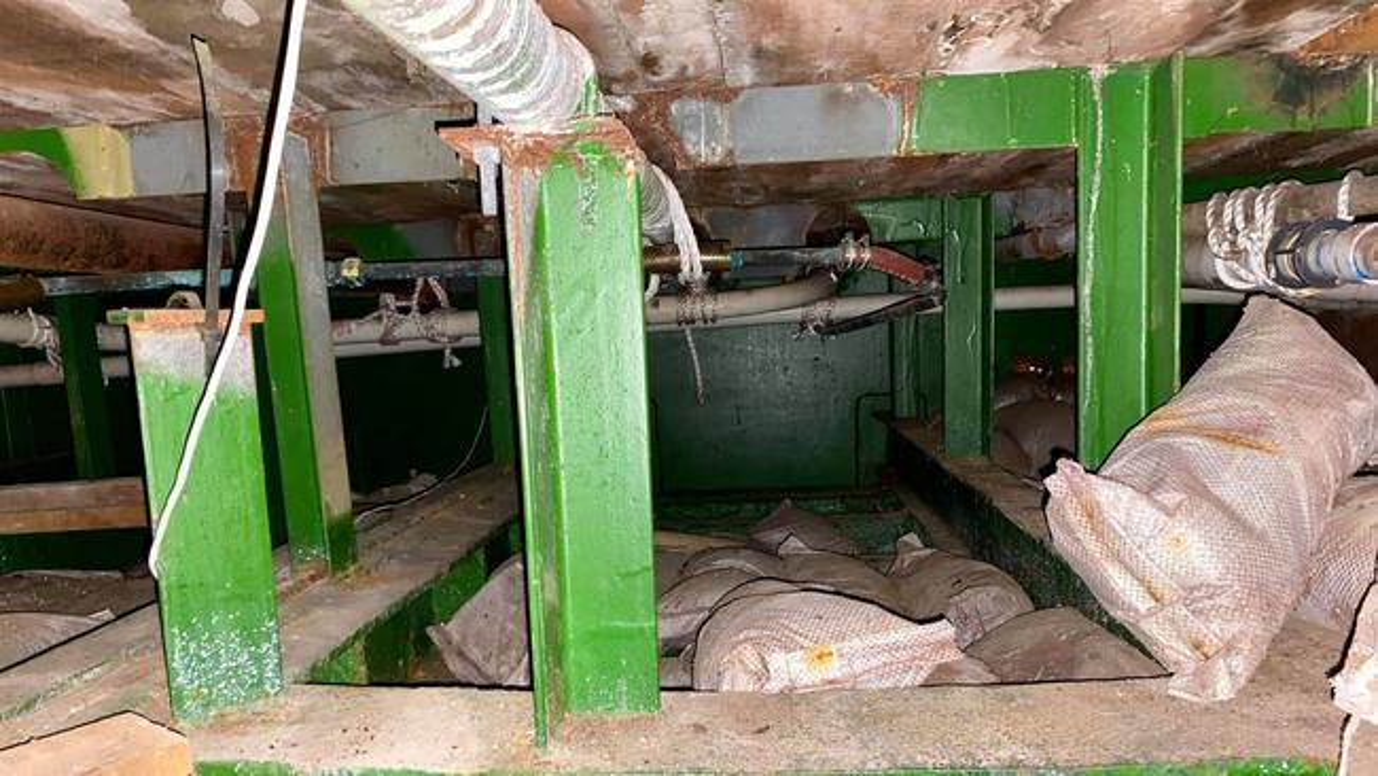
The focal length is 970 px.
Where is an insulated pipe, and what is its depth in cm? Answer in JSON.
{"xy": [740, 302], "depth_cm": 210.0}
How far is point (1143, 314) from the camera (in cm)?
107.4
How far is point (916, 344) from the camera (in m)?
2.73
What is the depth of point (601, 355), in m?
0.83
